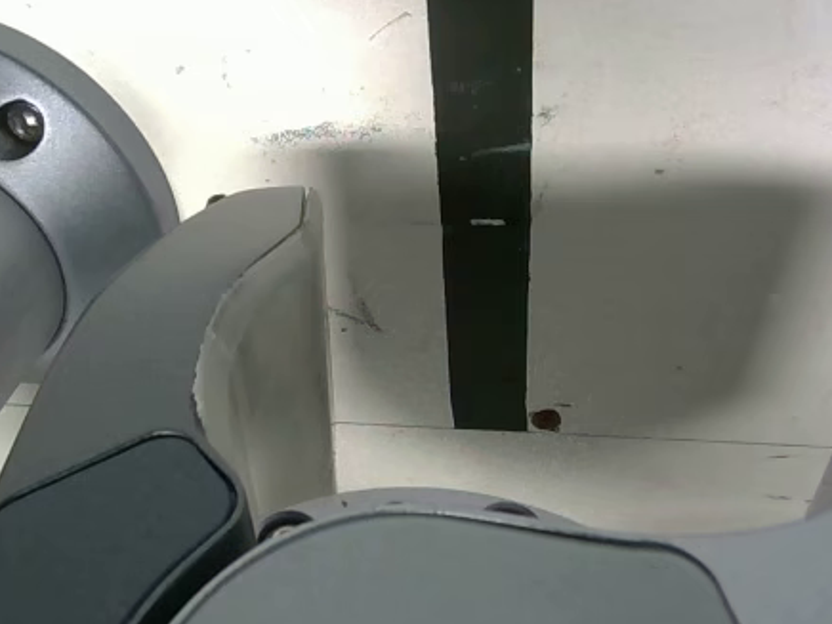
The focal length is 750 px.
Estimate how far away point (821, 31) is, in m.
0.135
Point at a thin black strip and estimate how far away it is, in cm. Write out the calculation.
Position in the image: (483, 109)
Opposite edges: (436, 120), (531, 120)
Apparent span = 531 - 436 = 95 px
Actual span ≈ 2.0 cm
Distance = focal length · actual span / apparent span = 750 · 2.0 / 95 = 15.8 cm
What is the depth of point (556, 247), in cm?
17.1
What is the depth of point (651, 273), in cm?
17.1
